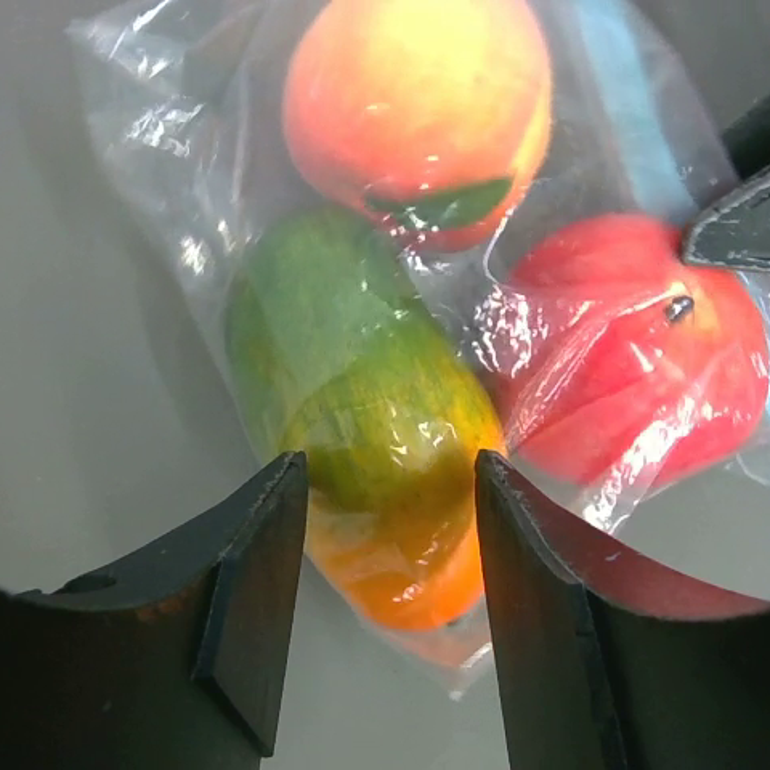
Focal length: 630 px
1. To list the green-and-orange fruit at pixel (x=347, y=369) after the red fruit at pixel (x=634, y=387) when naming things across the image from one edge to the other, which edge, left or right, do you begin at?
right
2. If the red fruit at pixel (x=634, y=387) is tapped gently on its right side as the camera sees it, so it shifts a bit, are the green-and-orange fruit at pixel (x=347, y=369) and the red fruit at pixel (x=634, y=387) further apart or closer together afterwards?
closer together
